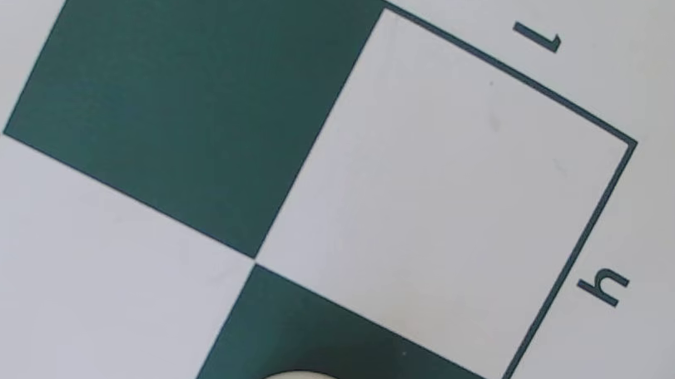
<question>What's the distance from my viewpoint to the surface at (x=503, y=320)? Use cm. Answer in JSON.</question>
<answer>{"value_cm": 13.2}</answer>
<question>How far back from the lens is the surface at (x=423, y=213)? Use cm. Answer in JSON.</question>
<answer>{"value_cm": 13.0}</answer>
<question>How long would a straight line from the surface at (x=610, y=3) to the surface at (x=423, y=213) be? Use cm. Answer in JSON.</question>
<answer>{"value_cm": 3.8}</answer>
<question>Find the distance between the surface at (x=62, y=104) and the surface at (x=596, y=316). Use cm. Answer in JSON.</question>
<answer>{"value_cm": 7.5}</answer>
<question>Measure how far the surface at (x=503, y=320) and the surface at (x=159, y=18) are from each other. Use cm. Answer in JSON.</question>
<answer>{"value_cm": 5.9}</answer>
<question>how far away is the surface at (x=596, y=316) from the camera in this shot
Use cm. Answer in JSON.</question>
<answer>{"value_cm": 13.3}</answer>
